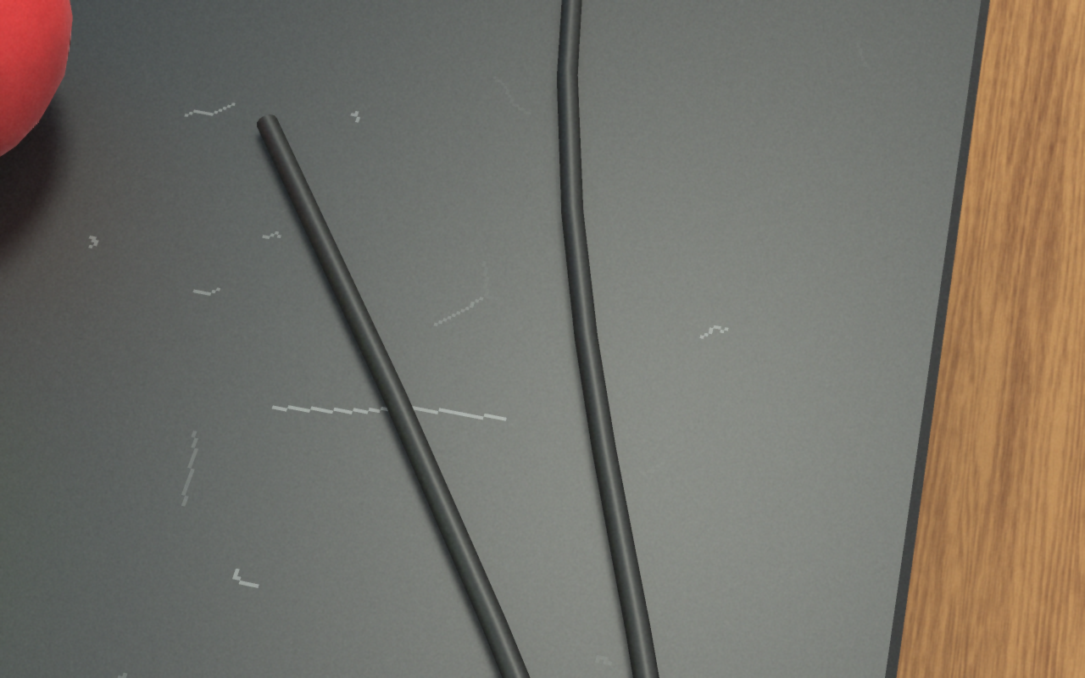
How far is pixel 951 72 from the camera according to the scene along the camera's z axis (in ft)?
1.28

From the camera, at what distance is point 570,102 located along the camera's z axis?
381 millimetres

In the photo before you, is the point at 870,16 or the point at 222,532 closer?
the point at 222,532

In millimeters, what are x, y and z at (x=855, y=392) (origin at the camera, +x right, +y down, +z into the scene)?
(55, 9, 350)

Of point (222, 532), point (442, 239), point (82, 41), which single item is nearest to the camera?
point (222, 532)

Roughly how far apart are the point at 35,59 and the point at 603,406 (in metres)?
0.12

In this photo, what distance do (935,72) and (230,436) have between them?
15.4 cm

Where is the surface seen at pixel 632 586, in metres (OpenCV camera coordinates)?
(0.015, 0.040, 0.324)

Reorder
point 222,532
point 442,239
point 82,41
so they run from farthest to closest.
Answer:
point 82,41 > point 442,239 > point 222,532

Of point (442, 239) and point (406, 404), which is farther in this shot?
point (442, 239)

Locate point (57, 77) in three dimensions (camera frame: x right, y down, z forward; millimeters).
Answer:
(-88, -47, 362)

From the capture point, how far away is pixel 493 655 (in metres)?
0.32

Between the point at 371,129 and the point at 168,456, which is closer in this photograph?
the point at 168,456

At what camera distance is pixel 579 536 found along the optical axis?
1.096 feet

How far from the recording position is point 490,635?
1.051ft

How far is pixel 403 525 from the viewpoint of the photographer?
1.099 feet

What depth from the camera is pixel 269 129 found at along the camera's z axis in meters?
0.38

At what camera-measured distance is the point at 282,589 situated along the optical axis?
0.33 meters

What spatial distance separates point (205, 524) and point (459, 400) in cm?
4.8

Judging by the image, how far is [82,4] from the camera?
1.312 feet

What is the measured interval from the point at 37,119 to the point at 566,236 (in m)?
0.10

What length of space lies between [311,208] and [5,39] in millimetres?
62

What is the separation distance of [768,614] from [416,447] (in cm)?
6.5
